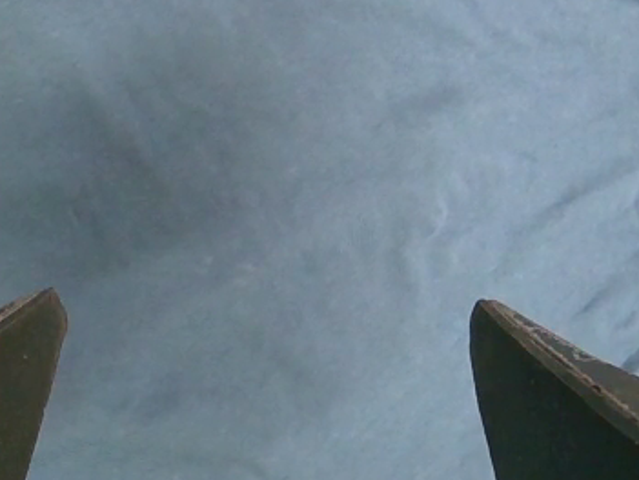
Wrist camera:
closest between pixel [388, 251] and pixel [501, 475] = pixel [501, 475]
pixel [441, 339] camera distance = 30.8 cm
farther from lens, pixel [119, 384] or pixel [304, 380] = pixel [304, 380]
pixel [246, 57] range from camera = 24.8 cm
